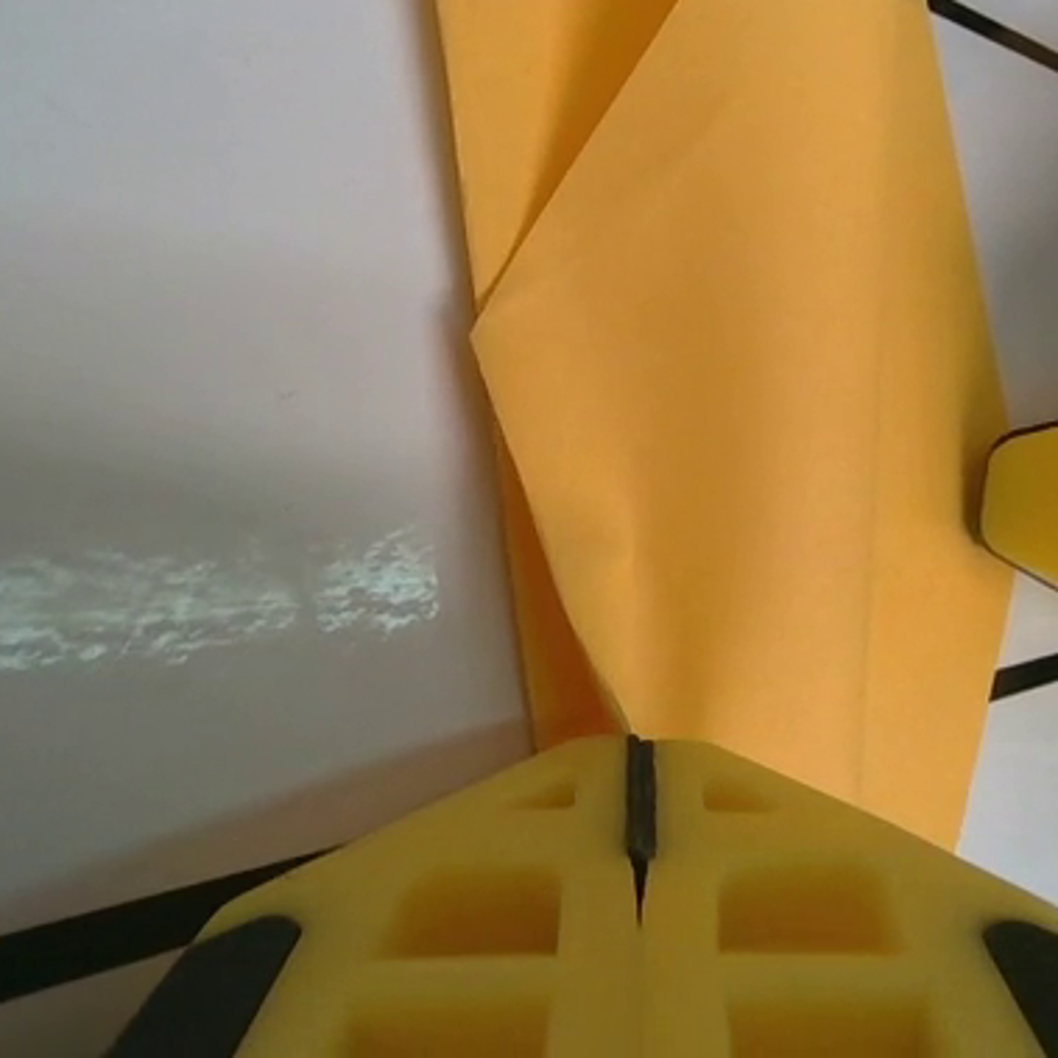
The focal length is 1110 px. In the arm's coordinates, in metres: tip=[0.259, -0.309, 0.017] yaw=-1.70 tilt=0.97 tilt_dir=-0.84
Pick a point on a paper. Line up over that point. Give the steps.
Paper: at (716, 277)
Going straight down, the gripper lands at: (567, 785)
Offset right in the picture ~ 0.007 m
Offset up in the picture ~ 0.047 m
Picture right, in the arm's axes = (cos(yaw), sin(yaw)) = (cos(-1.70), sin(-1.70)) = (-0.129, -0.992)
Picture up, in the arm's axes = (-sin(yaw), cos(yaw)) = (0.992, -0.129)
Move = offset right * picture right + offset up * picture up = 0.007 * (-0.129, -0.992) + 0.047 * (0.992, -0.129) = (0.046, -0.013) m
New position = tip + move = (0.259, -0.309) + (0.046, -0.013) = (0.305, -0.322) m
Distance to move = sqrt(0.046**2 + (-0.013)**2) = 0.048 m
Lined up before the move (within 0.02 m)? 0.048 >= 0.02, so no
